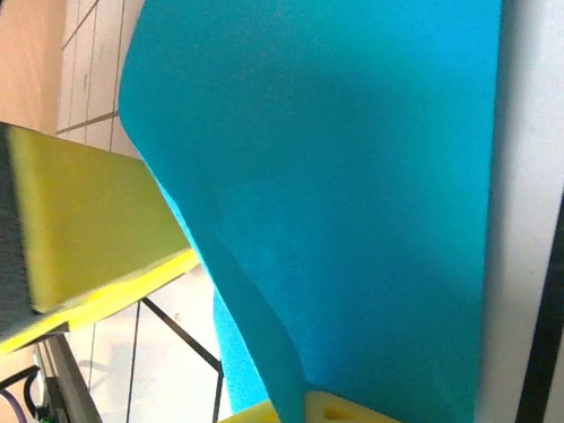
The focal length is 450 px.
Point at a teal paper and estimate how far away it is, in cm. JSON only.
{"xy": [310, 126], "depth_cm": 10.1}
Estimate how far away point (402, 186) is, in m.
0.087
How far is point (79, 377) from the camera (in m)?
0.399
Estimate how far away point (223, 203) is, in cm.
9.2
